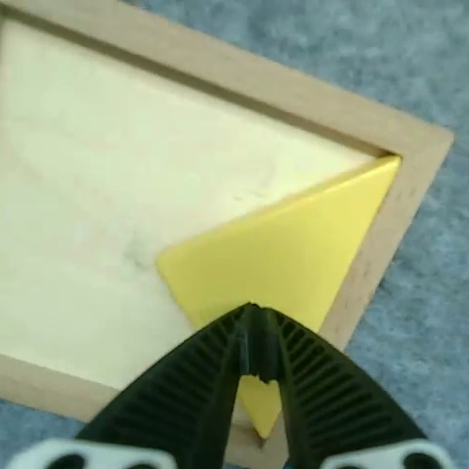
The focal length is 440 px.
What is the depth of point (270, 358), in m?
0.106
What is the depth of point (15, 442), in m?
0.153
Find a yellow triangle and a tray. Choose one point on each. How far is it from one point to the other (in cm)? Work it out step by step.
Yellow triangle: pixel (278, 245), depth ≈ 11.4 cm
Tray: pixel (258, 83), depth ≈ 10.2 cm
Difference across the image ≈ 3.8 cm
Depth difference = 11.4 − 10.2 = 1.2 cm
Distance = √(difference across the image² + depth difference²) = √(3.8² + 1.2²) = 4.0 cm
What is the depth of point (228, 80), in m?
0.102
